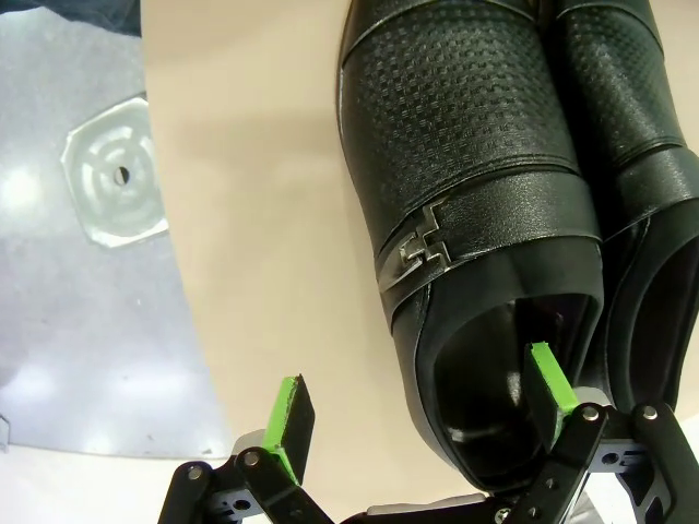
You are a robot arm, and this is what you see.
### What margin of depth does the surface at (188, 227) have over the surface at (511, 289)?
about 83mm

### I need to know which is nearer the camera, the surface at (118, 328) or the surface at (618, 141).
the surface at (618, 141)

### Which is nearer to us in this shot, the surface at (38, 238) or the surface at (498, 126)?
the surface at (498, 126)

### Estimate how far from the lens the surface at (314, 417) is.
about 134mm

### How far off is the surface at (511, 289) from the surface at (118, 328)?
about 1385mm

